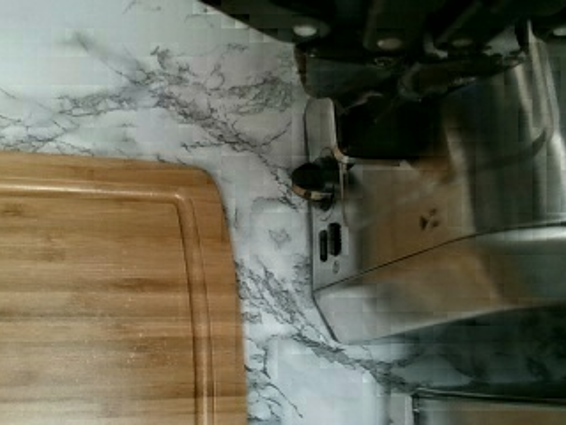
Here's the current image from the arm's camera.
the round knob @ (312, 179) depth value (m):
0.270
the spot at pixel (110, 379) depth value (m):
0.265
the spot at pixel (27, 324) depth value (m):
0.261
